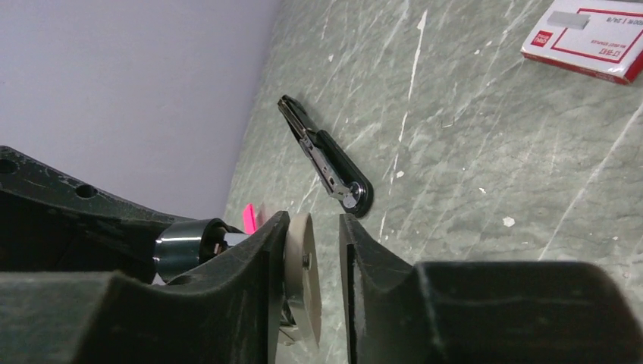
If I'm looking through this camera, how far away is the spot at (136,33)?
0.650 m

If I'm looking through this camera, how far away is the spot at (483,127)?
0.249 m

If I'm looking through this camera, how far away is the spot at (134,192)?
0.646 m

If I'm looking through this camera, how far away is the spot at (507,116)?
0.235 m

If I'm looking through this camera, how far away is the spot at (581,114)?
0.196 m

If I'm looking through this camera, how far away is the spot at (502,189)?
0.225 m

